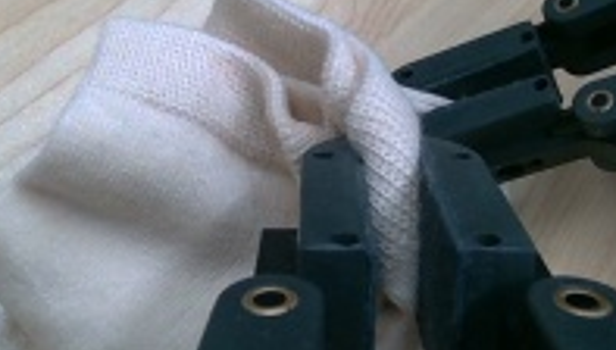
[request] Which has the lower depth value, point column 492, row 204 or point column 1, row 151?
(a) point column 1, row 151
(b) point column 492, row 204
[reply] b
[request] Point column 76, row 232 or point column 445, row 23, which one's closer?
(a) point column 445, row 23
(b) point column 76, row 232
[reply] b
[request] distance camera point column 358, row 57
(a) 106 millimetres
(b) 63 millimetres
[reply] a
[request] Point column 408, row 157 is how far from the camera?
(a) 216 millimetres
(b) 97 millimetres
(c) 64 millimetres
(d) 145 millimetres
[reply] b
